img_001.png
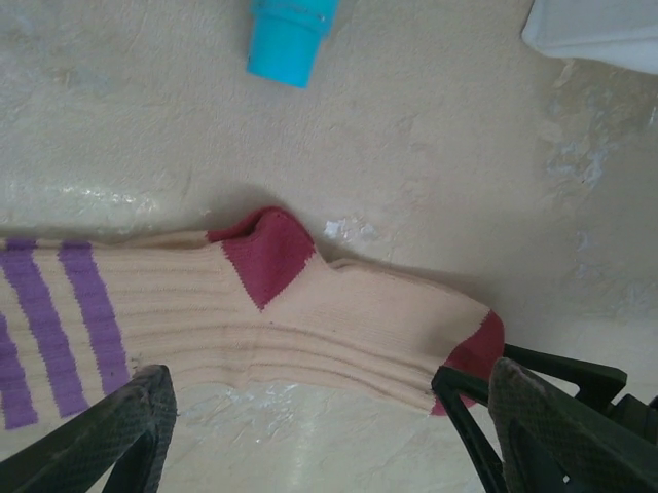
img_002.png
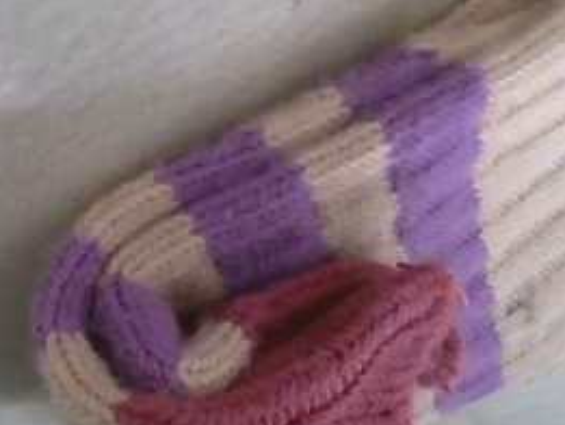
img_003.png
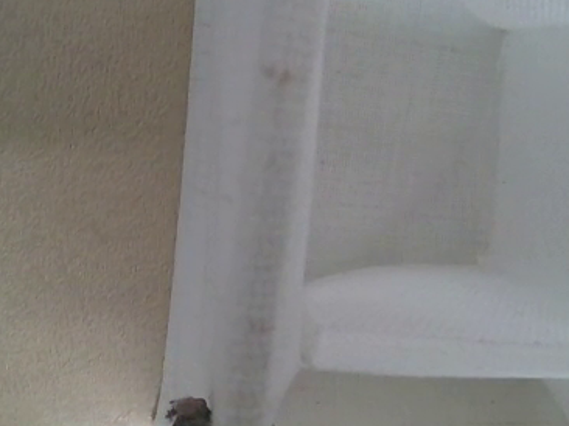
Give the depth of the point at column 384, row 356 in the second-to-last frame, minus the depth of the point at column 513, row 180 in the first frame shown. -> -134 millimetres
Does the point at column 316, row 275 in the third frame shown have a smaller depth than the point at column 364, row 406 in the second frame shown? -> no
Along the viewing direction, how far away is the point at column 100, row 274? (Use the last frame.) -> roughly 145 millimetres
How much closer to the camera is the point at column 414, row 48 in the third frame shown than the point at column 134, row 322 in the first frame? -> 29 millimetres
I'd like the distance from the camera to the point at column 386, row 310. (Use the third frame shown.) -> roughly 160 millimetres
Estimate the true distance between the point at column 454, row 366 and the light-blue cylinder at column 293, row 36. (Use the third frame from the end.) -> roughly 196 millimetres
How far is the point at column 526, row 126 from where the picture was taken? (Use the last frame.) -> roughly 173 millimetres
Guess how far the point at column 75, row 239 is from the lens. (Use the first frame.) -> roughly 175 millimetres
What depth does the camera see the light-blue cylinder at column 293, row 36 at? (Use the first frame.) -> roughly 143 millimetres
